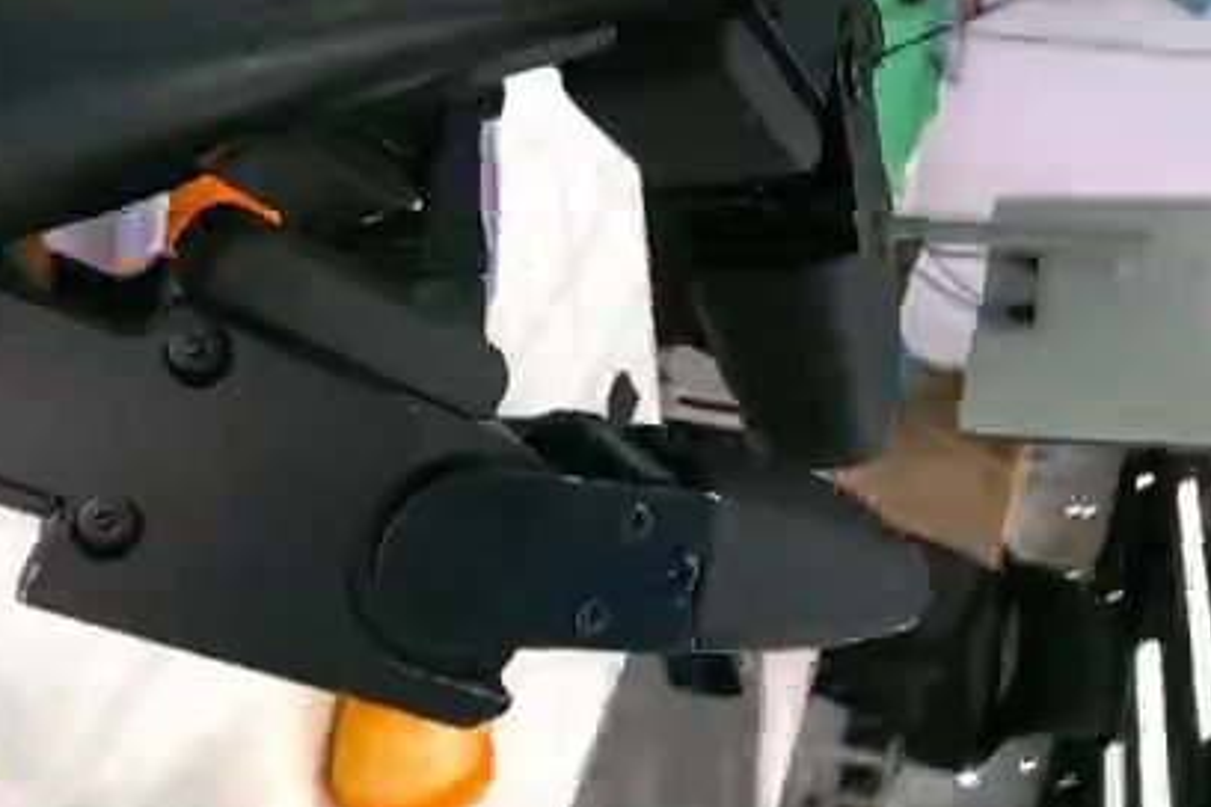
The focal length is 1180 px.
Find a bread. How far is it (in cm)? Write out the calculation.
Position in the image: (411, 766)
Opposite edges: (324, 762), (485, 792)
Size in pixels = sqrt((485 - 324)^2 + (792 - 762)^2) = 164 px
Actual size ≈ 5.6 cm
Depth = focal length * actual size / size in pixels = 1180 * 5.6 / 164 = 40.3 cm
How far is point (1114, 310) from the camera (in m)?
1.36
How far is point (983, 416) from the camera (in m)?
1.28
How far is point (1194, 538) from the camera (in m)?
4.97
